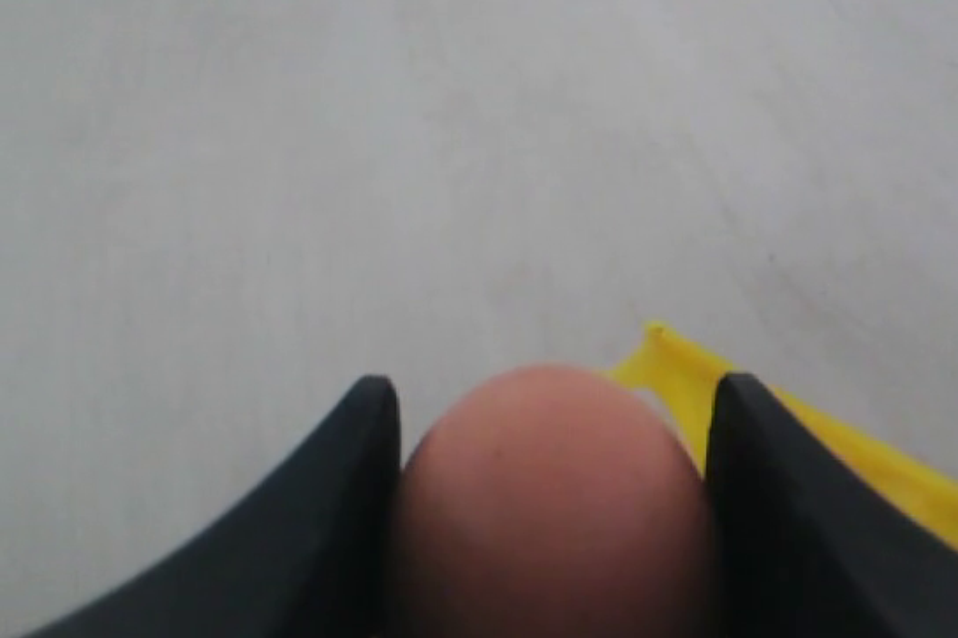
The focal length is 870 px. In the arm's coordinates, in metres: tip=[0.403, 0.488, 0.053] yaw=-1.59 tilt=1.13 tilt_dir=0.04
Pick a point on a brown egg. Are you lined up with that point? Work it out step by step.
Brown egg: at (553, 538)
Going straight down, the gripper lands at: (556, 437)
Offset right in the picture ≈ 0.002 m
Offset up in the picture ≈ -0.024 m
Picture right, in the arm's axes = (cos(yaw), sin(yaw)) = (cos(-1.59), sin(-1.59)) = (-0.019, -1.000)
Picture up, in the arm's axes = (-sin(yaw), cos(yaw)) = (1.000, -0.019)
Move = offset right · picture right + offset up · picture up = 0.002 · (-0.019, -1.000) + (-0.024) · (1.000, -0.019) = (-0.024, -0.002) m
Goal = tip + move = (0.403, 0.488) + (-0.024, -0.002) = (0.379, 0.486) m
Distance to move = √((-0.024)² + (-0.002)²) = 0.024 m
Lined up (within 0.02 m)? 0.024 ≥ 0.02, so no
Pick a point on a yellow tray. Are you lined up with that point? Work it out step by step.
Yellow tray: at (666, 365)
Going straight down, the gripper lands at: (556, 437)
Offset right in the picture ≈ 0.019 m
Offset up in the picture ≈ 0.049 m
Picture right, in the arm's axes = (cos(yaw), sin(yaw)) = (cos(-1.59), sin(-1.59)) = (-0.019, -1.000)
Picture up, in the arm's axes = (-sin(yaw), cos(yaw)) = (1.000, -0.019)
Move = offset right · picture right + offset up · picture up = 0.019 · (-0.019, -1.000) + 0.049 · (1.000, -0.019) = (0.049, -0.020) m
Goal = tip + move = (0.403, 0.488) + (0.049, -0.020) = (0.452, 0.468) m
Distance to move = √(0.049² + (-0.020)²) = 0.053 m
Lined up (within 0.02 m)? 0.053 ≥ 0.02, so no
